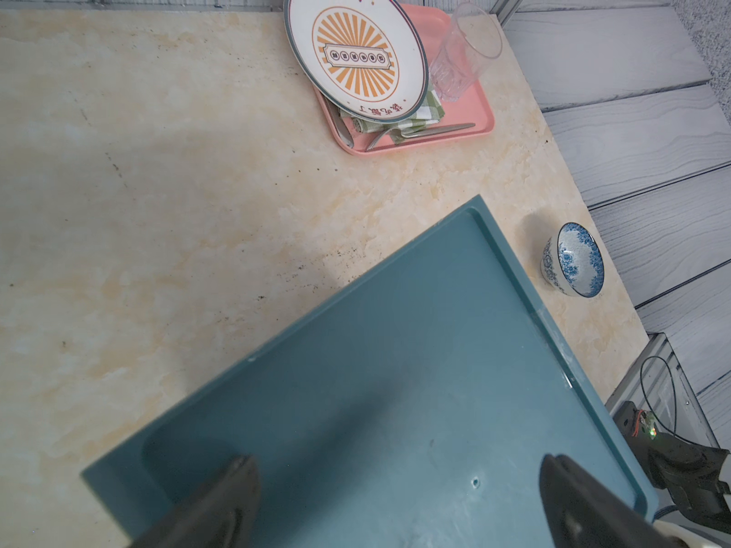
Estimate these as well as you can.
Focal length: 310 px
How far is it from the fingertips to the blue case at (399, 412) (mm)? Around 29 millimetres to the blue case at (399, 412).
